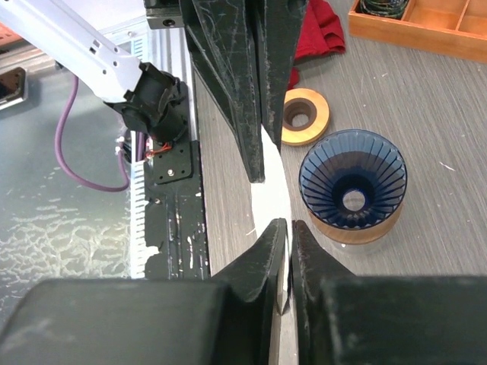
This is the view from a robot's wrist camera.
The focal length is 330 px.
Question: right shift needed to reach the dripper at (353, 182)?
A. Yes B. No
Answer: A. Yes

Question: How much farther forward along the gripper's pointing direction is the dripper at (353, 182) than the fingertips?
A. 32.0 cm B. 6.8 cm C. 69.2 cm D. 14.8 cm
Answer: D. 14.8 cm

